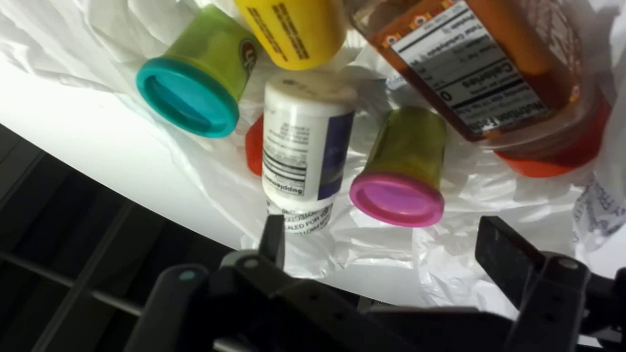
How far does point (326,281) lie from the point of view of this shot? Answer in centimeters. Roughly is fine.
About 67 cm.
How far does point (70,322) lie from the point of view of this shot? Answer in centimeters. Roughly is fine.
About 110 cm.
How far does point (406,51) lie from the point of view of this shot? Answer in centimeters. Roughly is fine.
About 12 cm.
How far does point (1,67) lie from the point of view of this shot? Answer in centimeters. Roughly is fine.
About 35 cm.
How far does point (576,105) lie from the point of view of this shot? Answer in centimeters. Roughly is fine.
About 12 cm.
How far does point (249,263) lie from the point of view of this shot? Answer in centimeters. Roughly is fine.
About 11 cm.
